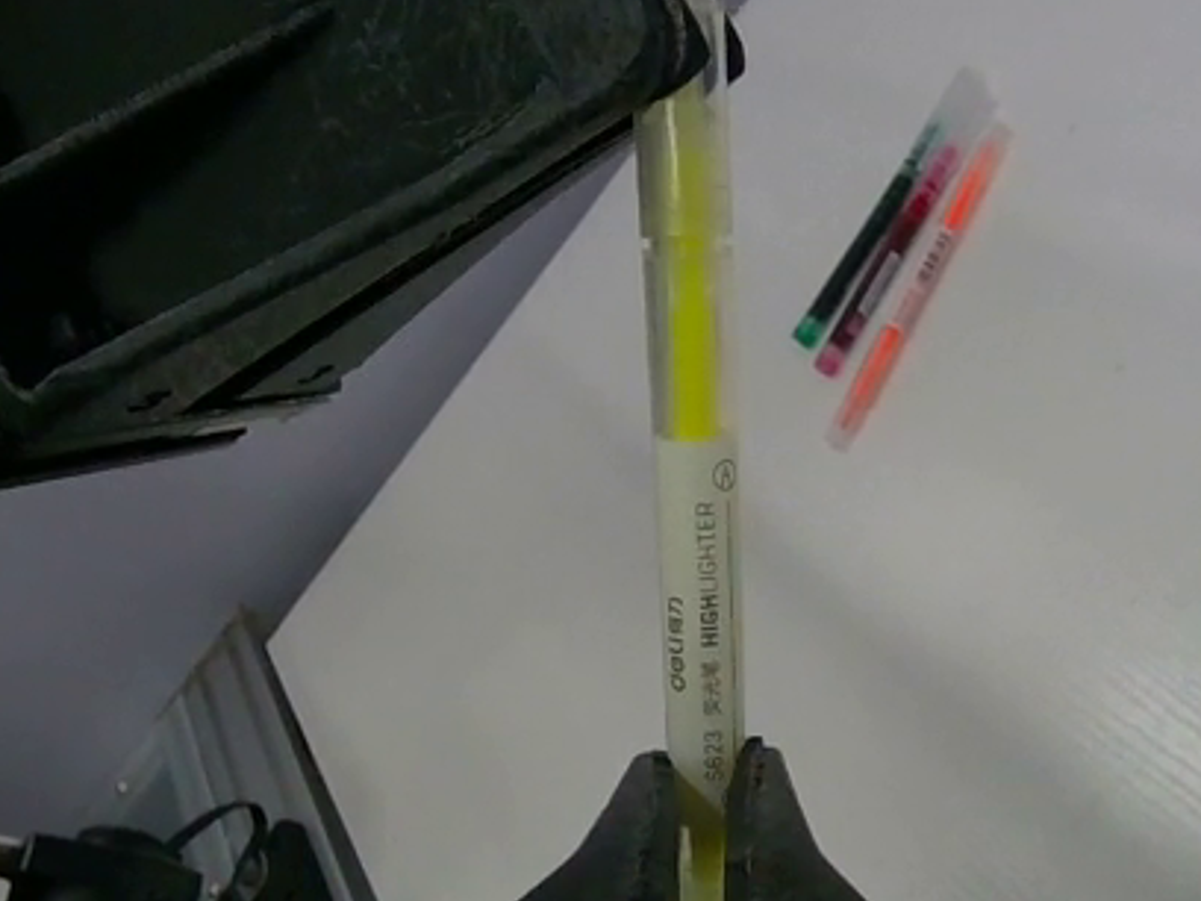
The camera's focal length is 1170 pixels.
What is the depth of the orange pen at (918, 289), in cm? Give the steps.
Actual size ~ 15.4 cm
Edge pixels: (836, 445), (1005, 128)
Apparent size = sqrt((1005 - 836)**2 + (445 - 128)**2) = 359 px
Depth = focal length * actual size / apparent size = 1170 * 15.4 / 359 = 50.2 cm
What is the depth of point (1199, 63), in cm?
43.6
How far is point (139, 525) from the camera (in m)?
0.676
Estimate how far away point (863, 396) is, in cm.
47.4
